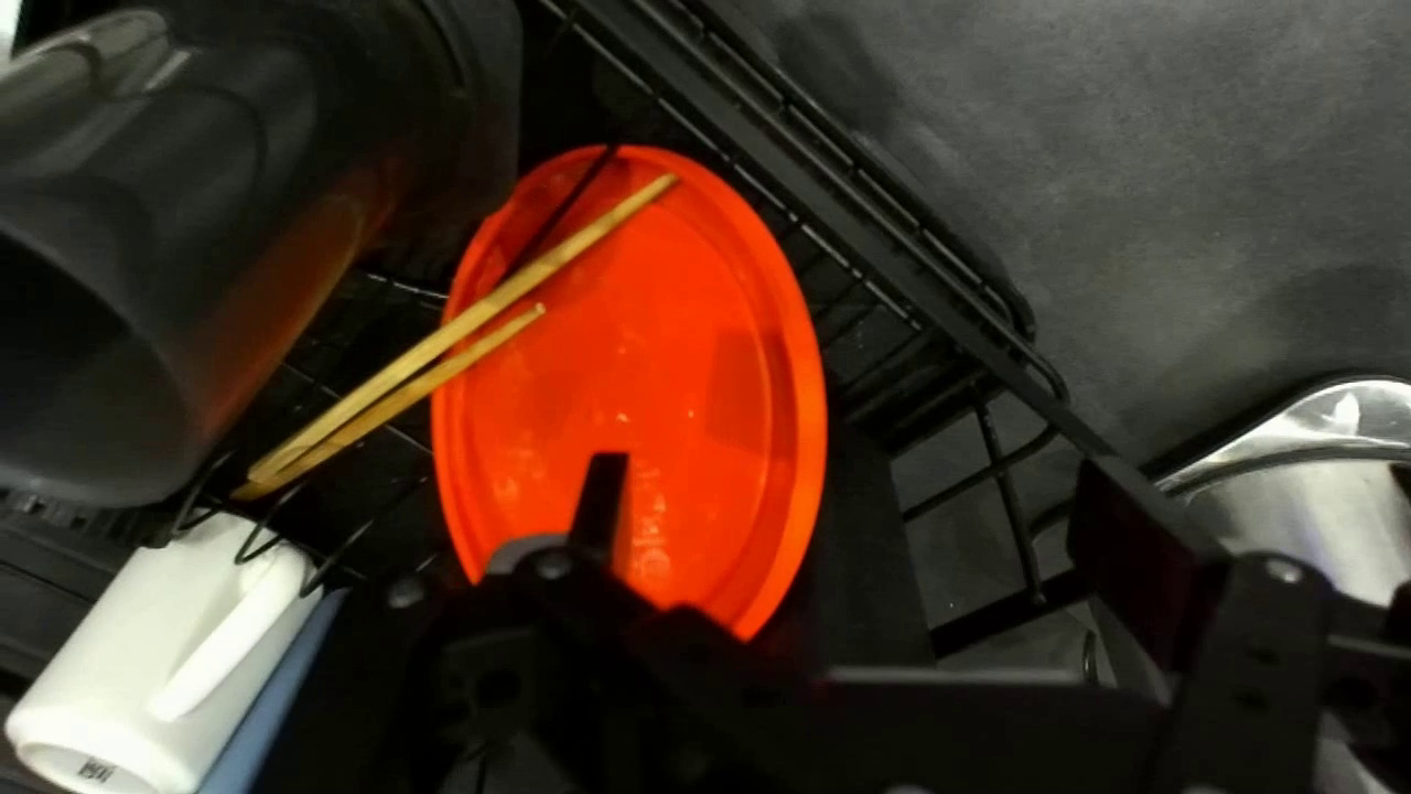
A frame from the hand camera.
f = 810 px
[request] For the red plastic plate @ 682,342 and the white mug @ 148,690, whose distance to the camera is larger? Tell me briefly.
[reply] I think the white mug.
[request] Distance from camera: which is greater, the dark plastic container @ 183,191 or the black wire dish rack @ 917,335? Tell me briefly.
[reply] The farther one is the black wire dish rack.
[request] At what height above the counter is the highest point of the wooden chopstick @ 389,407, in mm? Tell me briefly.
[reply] Its top is 62 mm up.
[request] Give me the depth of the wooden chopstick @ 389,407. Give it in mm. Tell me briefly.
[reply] Close to 286 mm.
